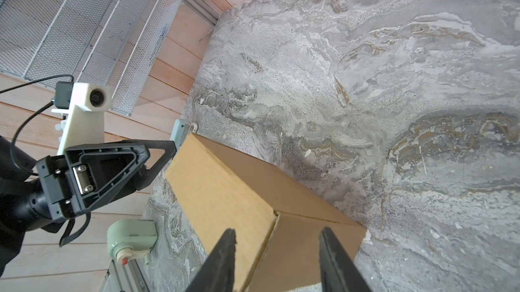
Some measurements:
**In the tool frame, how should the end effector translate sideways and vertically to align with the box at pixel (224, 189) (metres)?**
0.041 m left; 0.022 m down

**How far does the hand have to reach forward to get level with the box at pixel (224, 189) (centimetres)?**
5.3 cm

